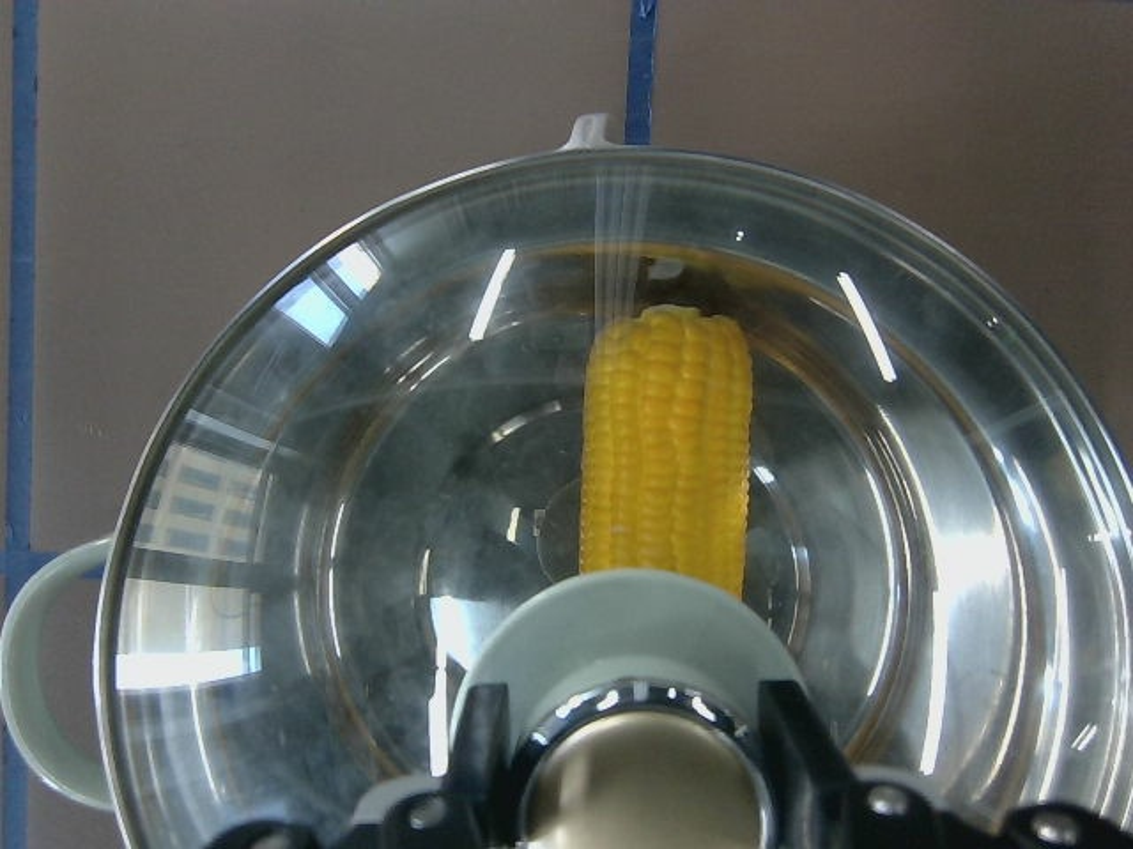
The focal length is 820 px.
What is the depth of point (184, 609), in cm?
19.6
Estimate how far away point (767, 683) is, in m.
0.151
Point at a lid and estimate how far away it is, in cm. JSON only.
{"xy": [356, 487], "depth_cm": 24.8}
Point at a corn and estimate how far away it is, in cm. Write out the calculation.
Pixel: (666, 416)
Edges: (582, 445), (747, 452)
Size in pixels = √((747 − 582)² + (452 − 445)²) = 165 px
Actual size ≈ 4.7 cm
Distance = focal length × actual size ÷ size in pixels = 820 × 4.7 ÷ 165 = 23.4 cm
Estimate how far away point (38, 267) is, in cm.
32.2
